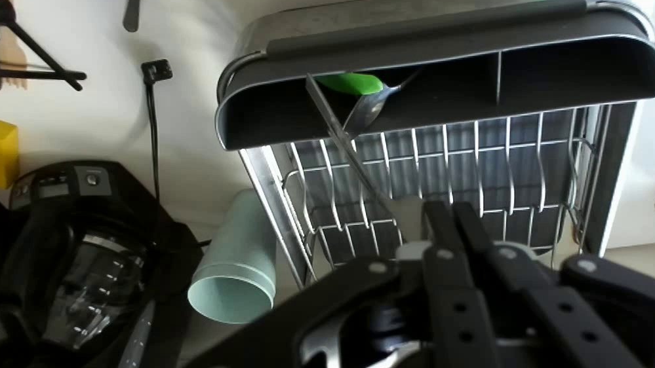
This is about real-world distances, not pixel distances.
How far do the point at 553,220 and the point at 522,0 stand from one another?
1.018 ft

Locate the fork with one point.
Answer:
[360,165]

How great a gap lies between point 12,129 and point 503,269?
59.4cm

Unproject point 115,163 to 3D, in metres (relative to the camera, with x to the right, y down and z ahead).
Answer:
(-0.249, -0.025, 0.586)

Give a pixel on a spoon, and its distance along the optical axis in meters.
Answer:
[365,110], 0.325 meters

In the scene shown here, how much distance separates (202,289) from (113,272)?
0.118 metres

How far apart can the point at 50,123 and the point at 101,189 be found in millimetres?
89

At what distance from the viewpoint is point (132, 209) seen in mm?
594

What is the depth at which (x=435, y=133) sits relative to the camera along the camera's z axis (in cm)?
47.5

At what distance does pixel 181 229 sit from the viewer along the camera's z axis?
0.652m

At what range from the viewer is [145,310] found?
56.0cm

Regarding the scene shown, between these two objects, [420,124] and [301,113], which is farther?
[301,113]

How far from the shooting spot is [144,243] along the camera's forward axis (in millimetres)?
608

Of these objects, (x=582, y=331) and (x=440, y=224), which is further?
(x=440, y=224)

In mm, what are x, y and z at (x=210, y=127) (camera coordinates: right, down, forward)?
(-129, -63, 544)

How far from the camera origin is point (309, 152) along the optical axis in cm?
50.3

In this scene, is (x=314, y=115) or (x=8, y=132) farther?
(x=8, y=132)

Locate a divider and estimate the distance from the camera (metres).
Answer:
(498,78), 0.312 metres

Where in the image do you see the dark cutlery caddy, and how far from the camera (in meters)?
[427,46], 0.303 meters

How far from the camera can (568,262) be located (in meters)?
0.120

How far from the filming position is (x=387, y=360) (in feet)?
0.399
